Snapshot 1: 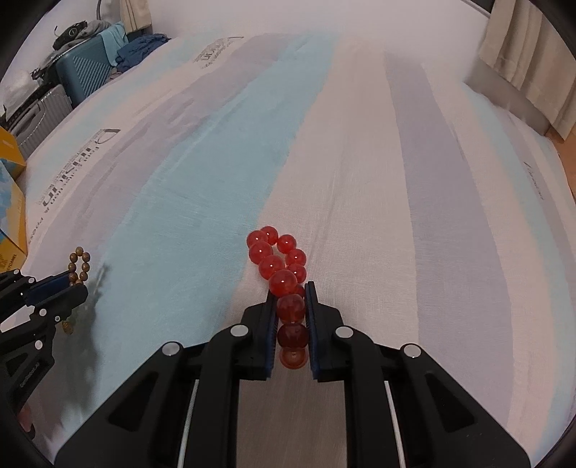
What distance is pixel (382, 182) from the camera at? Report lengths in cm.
Roughly 24.0 centimetres
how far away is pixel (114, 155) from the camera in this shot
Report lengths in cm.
Roughly 23.9 centimetres
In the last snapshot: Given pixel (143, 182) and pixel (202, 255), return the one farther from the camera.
Pixel (143, 182)
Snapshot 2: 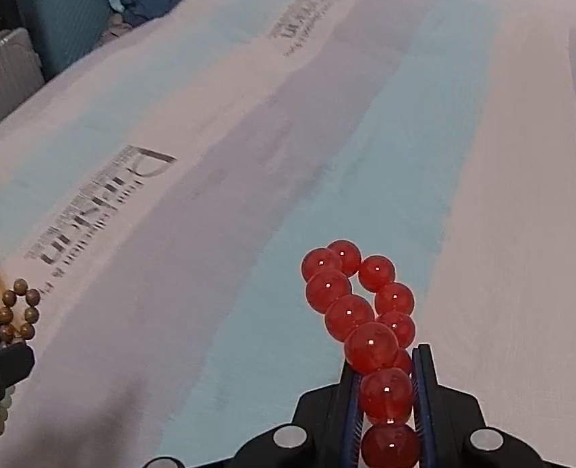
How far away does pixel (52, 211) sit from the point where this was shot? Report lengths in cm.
Roughly 45.9 centimetres
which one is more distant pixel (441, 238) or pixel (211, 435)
Pixel (441, 238)
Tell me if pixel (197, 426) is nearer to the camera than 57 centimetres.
Yes
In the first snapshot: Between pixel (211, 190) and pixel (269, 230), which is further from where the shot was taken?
Pixel (211, 190)
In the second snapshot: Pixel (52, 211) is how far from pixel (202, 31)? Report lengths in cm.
Roughly 52.7 centimetres
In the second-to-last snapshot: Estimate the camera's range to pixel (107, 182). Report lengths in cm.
Roughly 20.9 centimetres
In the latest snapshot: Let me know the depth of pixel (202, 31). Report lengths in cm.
Roughly 79.8 centimetres
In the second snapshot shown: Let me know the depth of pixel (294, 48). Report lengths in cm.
Roughly 70.5 centimetres
